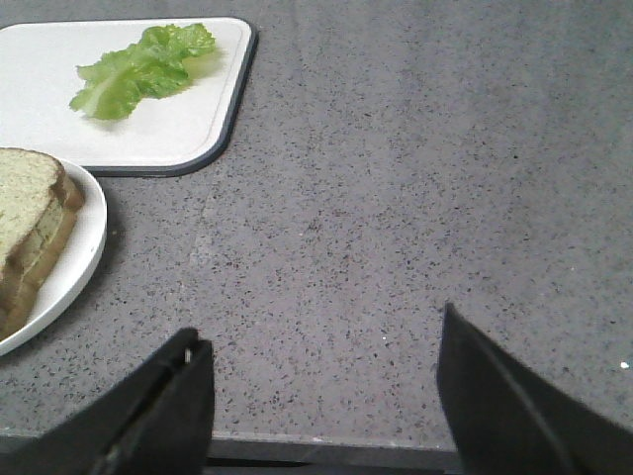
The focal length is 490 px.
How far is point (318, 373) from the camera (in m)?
0.276
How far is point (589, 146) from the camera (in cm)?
37.8
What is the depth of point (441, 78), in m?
0.449
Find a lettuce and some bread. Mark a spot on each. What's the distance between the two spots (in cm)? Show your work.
Lettuce: at (145, 69), depth ≈ 45.6 cm
Bread: at (41, 198), depth ≈ 32.8 cm
Gap in the image plane ≈ 12.9 cm
Depth gap = 45.6 − 32.8 = 12.8 cm
Total distance = √(gap in the image plane² + depth gap²) = √(12.9² + 12.8²) = 18.2 cm
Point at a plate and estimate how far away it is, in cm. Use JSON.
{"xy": [75, 266], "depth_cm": 33.2}
